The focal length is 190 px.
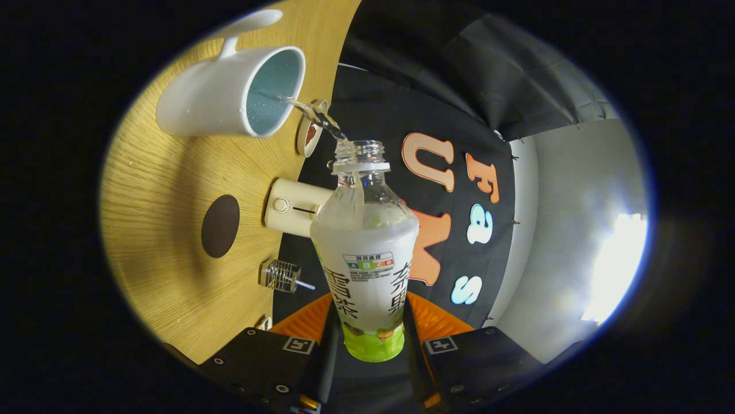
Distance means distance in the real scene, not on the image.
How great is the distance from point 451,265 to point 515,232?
0.869m

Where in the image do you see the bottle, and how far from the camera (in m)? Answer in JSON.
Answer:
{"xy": [367, 253], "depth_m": 0.081}

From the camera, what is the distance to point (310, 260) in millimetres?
596

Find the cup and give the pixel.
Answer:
(229, 94)

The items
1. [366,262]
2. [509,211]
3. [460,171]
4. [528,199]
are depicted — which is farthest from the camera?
[528,199]

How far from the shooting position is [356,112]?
28.42 inches

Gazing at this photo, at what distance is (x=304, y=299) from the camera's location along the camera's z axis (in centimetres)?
57.9

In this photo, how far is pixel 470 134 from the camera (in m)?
0.948

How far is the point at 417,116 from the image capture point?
81.6 centimetres

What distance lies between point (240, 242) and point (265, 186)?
0.123m

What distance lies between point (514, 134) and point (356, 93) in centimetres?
126.7

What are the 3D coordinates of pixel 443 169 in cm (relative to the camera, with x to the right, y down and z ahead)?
(33.4, -24.2, 82.0)

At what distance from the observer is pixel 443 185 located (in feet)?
2.633

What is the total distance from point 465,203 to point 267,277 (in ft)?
2.897

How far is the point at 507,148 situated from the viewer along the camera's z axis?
3.763 ft

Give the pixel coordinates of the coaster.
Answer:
(220, 225)

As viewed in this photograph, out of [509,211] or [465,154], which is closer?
[465,154]

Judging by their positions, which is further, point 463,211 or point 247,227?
point 463,211

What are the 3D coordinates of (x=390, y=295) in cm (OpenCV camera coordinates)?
(1.0, 5.3, 9.7)

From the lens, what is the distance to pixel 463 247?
821 mm
